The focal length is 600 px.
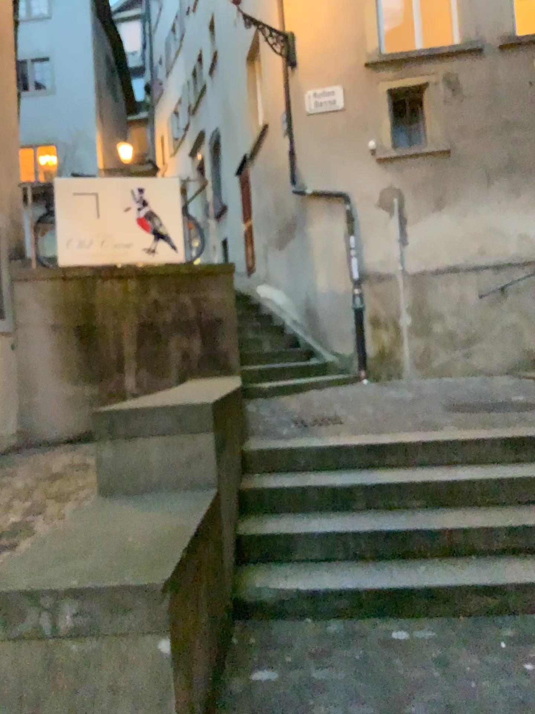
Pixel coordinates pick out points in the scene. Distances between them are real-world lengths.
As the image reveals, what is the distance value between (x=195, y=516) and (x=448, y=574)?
137 centimetres

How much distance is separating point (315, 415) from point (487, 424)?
4.40 feet

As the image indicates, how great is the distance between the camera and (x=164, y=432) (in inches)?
94.9

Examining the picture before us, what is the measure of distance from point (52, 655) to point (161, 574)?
30 cm

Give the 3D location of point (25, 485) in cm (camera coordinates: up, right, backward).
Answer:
(-88, -156, -388)

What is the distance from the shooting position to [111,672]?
4.59 feet

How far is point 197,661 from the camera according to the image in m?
1.66

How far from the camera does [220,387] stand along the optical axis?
130 inches

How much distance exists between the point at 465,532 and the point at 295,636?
1.00 m

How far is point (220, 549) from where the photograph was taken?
8.61 ft

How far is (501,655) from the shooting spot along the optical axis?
2.26 m

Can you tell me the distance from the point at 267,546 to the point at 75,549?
1.42 metres

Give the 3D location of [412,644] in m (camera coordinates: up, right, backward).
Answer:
(-1.16, 0.57, -2.36)

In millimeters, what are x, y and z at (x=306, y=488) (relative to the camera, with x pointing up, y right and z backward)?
(-758, 220, -3283)

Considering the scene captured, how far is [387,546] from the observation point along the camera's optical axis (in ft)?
9.52

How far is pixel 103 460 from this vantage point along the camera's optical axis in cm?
240

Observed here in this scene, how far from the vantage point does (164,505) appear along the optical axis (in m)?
2.15

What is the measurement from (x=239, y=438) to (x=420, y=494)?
1053 millimetres
